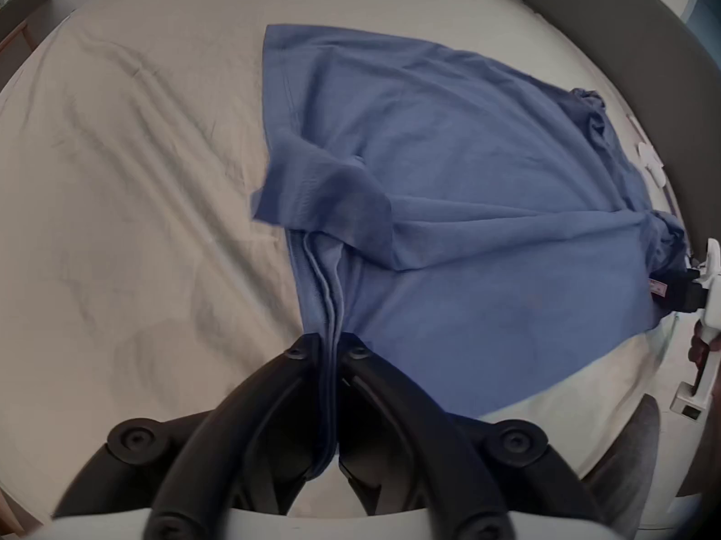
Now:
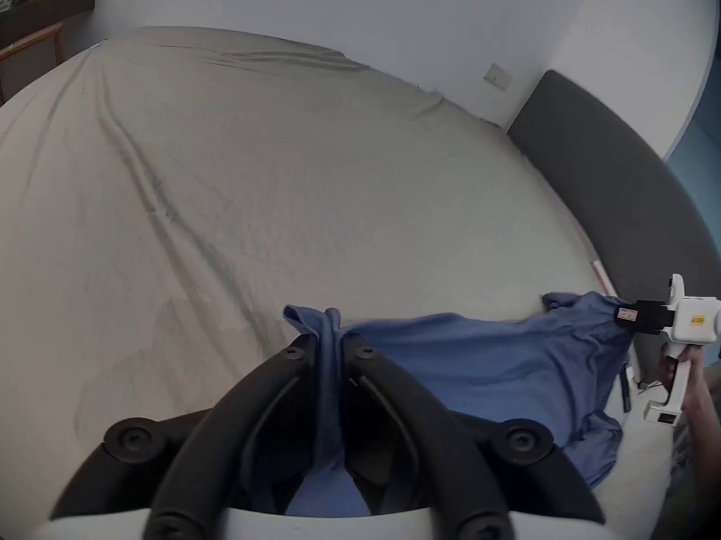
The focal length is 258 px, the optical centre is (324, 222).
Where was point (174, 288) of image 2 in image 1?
[168, 105]
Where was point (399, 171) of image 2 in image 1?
[393, 2]
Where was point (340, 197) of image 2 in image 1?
[331, 18]
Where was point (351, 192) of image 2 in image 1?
[342, 14]
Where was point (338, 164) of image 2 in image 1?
[325, 0]
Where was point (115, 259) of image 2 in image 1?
[112, 111]
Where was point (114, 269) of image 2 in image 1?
[111, 117]
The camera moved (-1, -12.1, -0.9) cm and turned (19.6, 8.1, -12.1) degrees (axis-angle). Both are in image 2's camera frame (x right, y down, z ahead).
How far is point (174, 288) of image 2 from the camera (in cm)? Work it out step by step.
Same point in image 1: (168, 105)
Lens distortion: too large to triangulate
Depth by eye ≈ 19.5 cm
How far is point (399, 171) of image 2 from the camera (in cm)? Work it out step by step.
Same point in image 1: (393, 2)
Lens distortion: too large to triangulate
Depth by eye ≈ 44.5 cm
